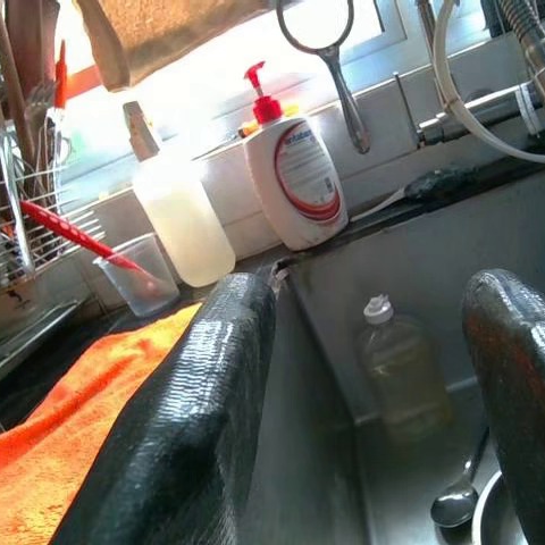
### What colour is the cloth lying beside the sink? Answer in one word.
Orange

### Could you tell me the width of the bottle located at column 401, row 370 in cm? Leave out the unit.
7.4

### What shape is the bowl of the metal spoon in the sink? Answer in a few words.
A rounded oval

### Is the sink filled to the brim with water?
No, the sink is not filled with water.

